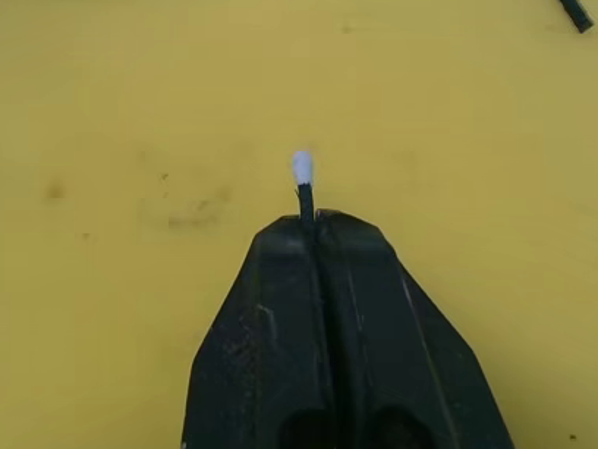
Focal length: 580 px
Of the spot at pixel (315, 332) and the match located at (302, 184), the lower depth value goes to the spot at pixel (315, 332).
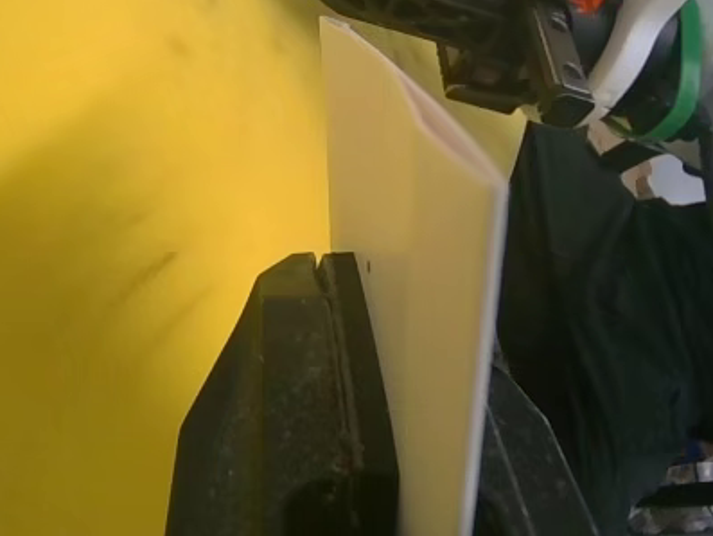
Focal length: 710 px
Of the spot at pixel (293, 72) and the spot at pixel (27, 223), the lower depth value goes to the spot at pixel (27, 223).
